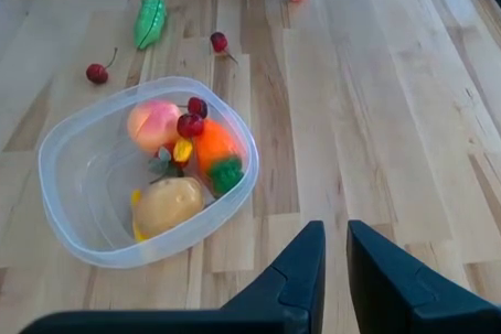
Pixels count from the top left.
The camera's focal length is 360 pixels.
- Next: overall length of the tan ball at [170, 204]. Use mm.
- 58mm
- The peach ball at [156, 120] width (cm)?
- 4.4cm
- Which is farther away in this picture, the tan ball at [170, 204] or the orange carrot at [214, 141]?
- the orange carrot
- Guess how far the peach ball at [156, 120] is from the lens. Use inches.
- 13.1in
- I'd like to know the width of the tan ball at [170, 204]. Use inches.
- 1.6in
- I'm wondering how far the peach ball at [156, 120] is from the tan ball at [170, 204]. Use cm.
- 9.3cm
